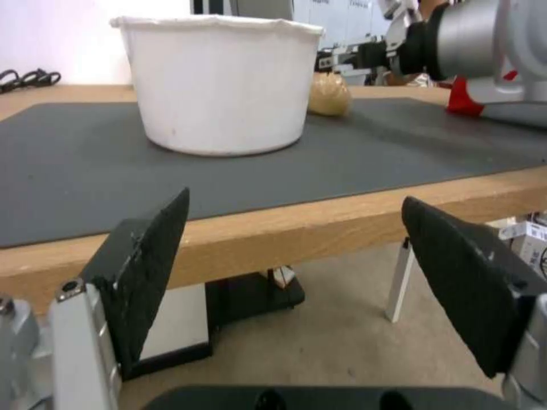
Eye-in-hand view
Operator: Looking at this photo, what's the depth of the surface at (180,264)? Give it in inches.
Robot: About 6.7 inches from the camera.
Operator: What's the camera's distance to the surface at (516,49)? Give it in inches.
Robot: Around 11.2 inches.
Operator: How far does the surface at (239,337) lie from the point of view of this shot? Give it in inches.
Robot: Somewhere near 45.3 inches.
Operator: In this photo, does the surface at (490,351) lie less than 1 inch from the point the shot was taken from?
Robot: no
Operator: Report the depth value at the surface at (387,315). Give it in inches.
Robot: The camera is 50.3 inches from the surface at (387,315).
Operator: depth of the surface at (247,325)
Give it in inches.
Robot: Somewhere near 47.2 inches.
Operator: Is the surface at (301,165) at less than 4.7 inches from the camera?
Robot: no
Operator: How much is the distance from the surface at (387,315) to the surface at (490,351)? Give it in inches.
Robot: It's about 52.3 inches.
